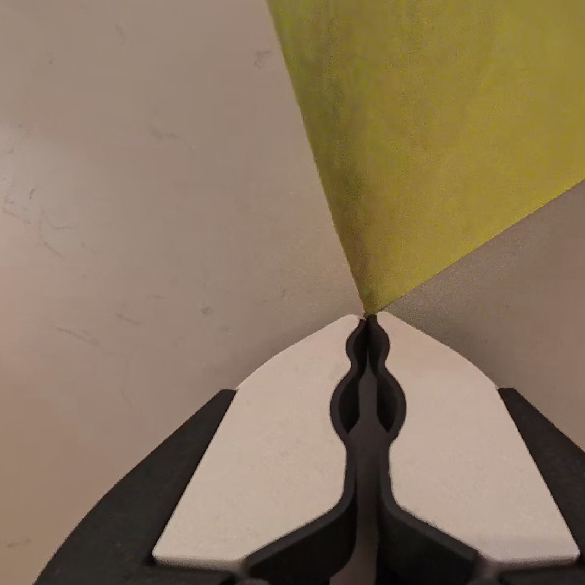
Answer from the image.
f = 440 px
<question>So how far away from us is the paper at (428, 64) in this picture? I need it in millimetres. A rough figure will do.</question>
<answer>158 mm</answer>
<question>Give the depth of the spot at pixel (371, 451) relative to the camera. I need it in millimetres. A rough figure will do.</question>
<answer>134 mm</answer>
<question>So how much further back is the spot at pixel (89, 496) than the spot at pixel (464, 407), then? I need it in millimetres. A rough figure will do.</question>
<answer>77 mm</answer>
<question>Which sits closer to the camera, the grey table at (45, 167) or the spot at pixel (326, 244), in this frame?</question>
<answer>the spot at pixel (326, 244)</answer>
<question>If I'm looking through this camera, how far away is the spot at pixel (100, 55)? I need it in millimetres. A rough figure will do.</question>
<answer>200 mm</answer>
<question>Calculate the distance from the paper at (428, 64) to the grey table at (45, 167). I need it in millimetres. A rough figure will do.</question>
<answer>146 mm</answer>
